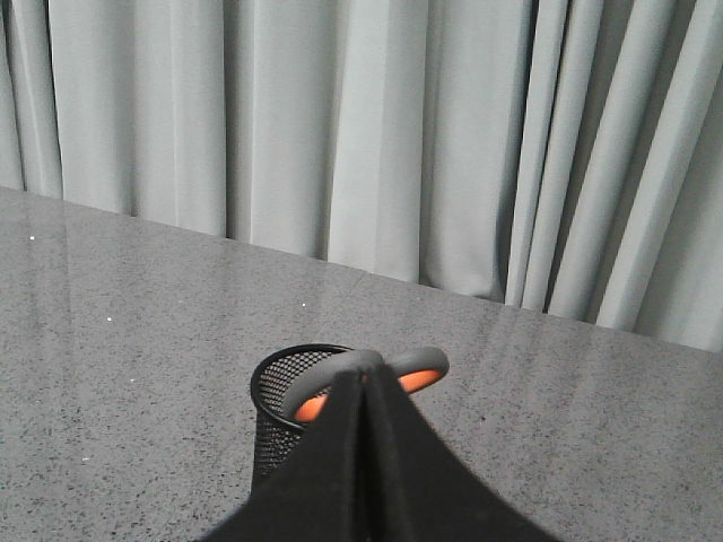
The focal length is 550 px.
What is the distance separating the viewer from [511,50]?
0.650 meters

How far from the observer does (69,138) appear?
822 millimetres

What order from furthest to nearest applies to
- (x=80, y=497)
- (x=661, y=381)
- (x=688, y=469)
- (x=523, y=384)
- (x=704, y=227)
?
1. (x=704, y=227)
2. (x=661, y=381)
3. (x=523, y=384)
4. (x=688, y=469)
5. (x=80, y=497)

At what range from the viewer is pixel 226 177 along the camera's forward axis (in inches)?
31.07

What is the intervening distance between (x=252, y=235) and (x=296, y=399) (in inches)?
21.04

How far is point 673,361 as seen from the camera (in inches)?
24.57

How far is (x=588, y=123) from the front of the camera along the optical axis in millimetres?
660

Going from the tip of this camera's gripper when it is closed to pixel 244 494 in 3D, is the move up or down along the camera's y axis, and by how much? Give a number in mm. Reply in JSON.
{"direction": "down", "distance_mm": 123}

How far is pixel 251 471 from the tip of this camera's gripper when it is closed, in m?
0.303

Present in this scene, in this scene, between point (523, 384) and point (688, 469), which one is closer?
point (688, 469)

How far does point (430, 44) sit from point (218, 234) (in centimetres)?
39.0

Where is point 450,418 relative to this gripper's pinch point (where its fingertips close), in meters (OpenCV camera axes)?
(0.071, 0.104, 0.357)

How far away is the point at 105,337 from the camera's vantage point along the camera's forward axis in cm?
51.9

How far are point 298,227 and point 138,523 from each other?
484 mm

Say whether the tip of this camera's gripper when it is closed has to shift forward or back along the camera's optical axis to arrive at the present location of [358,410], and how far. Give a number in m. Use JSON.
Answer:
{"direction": "back", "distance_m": 0.024}

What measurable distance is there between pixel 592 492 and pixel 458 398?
0.432 ft

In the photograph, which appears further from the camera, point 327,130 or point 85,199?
point 85,199

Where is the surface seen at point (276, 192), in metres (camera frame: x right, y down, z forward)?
(-0.123, -0.092, 0.758)

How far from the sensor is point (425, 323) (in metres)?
0.631

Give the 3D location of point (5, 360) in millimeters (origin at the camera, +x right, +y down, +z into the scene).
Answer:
(-301, 85, 465)

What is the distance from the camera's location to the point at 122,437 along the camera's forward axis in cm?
40.1

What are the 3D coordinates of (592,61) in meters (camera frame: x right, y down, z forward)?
(0.258, -0.225, 0.635)

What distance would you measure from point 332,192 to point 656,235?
40.8 cm

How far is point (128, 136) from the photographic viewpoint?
0.812 meters

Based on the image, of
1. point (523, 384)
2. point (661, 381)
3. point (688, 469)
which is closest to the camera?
point (688, 469)

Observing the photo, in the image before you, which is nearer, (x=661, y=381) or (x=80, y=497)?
(x=80, y=497)

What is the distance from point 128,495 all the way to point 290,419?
0.477ft
